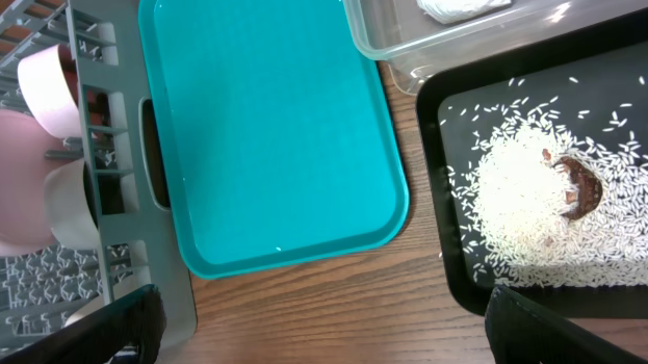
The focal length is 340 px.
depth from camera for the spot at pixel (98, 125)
About 39.7 centimetres.
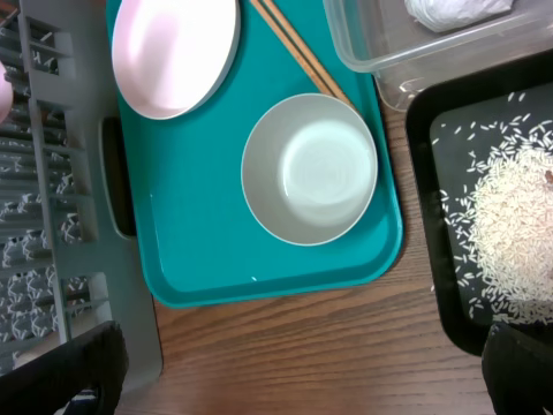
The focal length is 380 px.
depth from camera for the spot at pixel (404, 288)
About 30.2 centimetres.
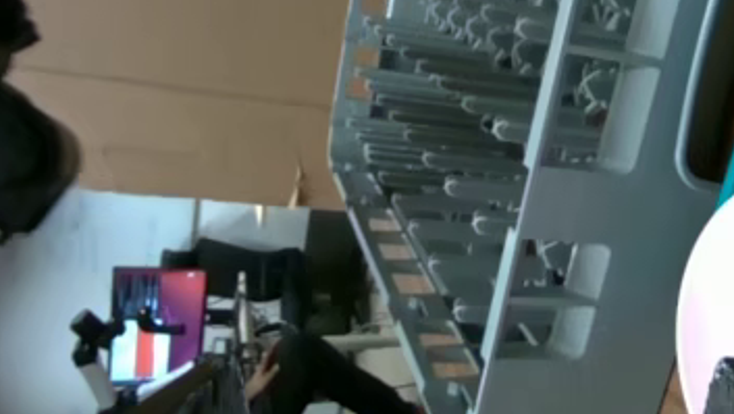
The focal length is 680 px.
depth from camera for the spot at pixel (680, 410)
About 33.0 centimetres.
